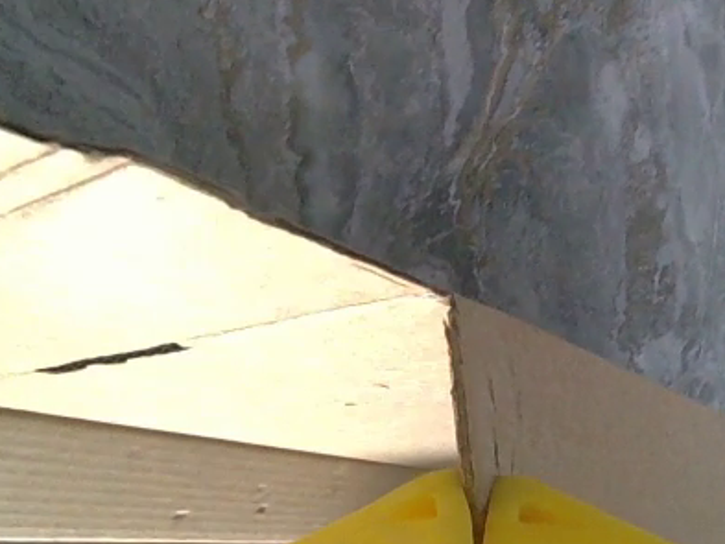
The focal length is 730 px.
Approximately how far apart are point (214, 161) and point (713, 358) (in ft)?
1.13

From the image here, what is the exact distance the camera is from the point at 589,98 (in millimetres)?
260

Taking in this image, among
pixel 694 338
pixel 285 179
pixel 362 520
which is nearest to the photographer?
pixel 362 520

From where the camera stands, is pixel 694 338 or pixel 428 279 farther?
pixel 694 338

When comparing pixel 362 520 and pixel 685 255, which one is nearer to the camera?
pixel 362 520

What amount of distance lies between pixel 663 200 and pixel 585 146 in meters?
0.07

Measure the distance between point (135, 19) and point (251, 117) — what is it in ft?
0.12

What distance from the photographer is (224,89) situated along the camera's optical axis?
19.0 centimetres

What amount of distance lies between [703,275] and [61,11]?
0.33m

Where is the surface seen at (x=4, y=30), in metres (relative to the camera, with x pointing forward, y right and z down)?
(0.160, -0.075, -0.051)

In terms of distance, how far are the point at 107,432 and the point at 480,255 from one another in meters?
0.14

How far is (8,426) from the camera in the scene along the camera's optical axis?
0.19 meters

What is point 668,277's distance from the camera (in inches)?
13.67

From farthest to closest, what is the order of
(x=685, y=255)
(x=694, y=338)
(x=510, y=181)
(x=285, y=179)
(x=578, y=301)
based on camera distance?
(x=694, y=338), (x=685, y=255), (x=578, y=301), (x=510, y=181), (x=285, y=179)

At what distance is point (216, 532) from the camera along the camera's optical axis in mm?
252

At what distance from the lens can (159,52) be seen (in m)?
0.18

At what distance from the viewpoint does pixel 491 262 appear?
10.80 inches

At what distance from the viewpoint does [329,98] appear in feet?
0.68

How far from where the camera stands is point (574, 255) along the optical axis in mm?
299

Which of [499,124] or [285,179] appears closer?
[285,179]

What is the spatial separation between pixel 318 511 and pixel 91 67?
0.581ft

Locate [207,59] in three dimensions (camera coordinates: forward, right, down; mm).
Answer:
(184, -38, -53)

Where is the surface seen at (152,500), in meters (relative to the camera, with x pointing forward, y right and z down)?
(0.231, -0.062, 0.069)
